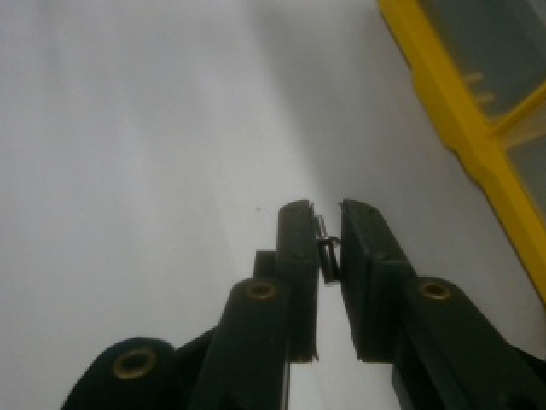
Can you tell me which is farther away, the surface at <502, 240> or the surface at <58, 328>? the surface at <502, 240>
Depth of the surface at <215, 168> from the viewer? 21.4 cm
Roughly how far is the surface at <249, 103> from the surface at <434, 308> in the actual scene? 19.0 cm
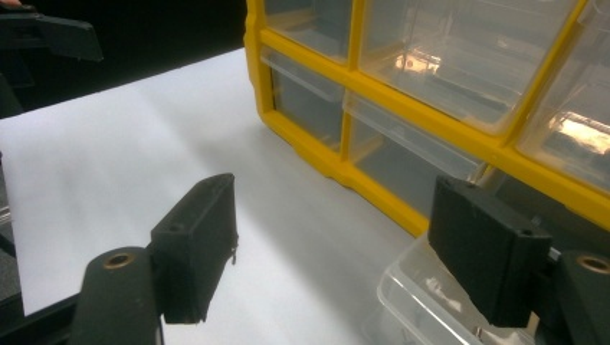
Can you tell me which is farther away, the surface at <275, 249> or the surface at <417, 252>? the surface at <275, 249>
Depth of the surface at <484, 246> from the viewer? 7.7 cm
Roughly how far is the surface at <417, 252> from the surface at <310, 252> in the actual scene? 12.3 cm
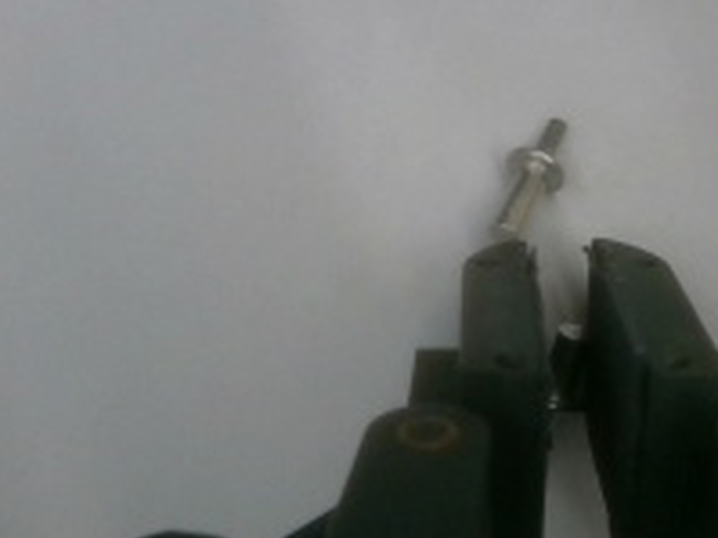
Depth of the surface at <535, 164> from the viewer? 11.1 cm
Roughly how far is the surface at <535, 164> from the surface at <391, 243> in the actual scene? 2.4 cm
